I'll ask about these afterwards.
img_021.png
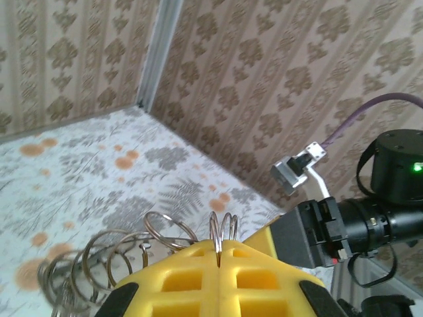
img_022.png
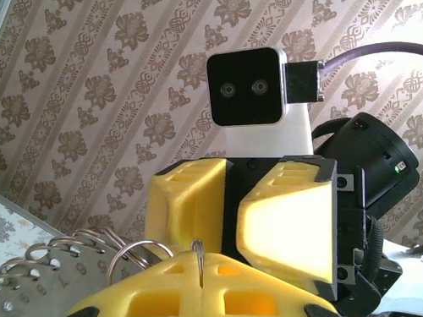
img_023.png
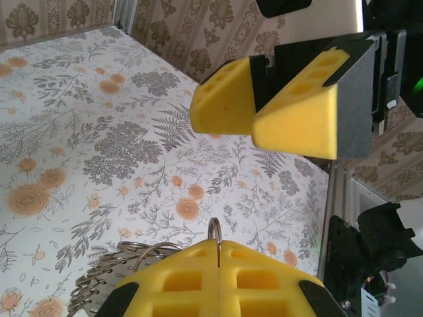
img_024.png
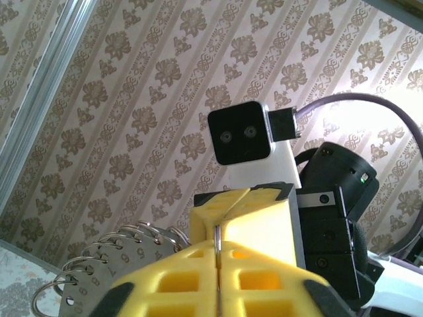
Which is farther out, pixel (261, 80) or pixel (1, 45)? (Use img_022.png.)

pixel (1, 45)

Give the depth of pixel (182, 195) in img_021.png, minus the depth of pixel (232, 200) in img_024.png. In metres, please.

0.461 meters

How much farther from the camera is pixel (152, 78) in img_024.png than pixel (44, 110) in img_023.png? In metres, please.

0.214 meters

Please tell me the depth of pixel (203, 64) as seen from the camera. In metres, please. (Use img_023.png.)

0.730 meters

